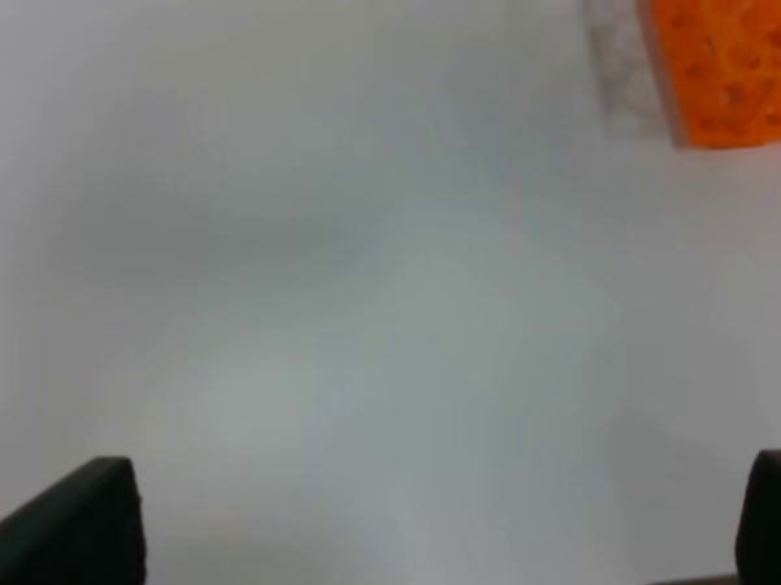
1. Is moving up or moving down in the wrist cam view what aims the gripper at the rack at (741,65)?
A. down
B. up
B.
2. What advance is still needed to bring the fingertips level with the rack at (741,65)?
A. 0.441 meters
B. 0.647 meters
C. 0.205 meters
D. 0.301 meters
D.
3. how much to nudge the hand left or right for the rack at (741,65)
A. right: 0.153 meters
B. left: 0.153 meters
A.
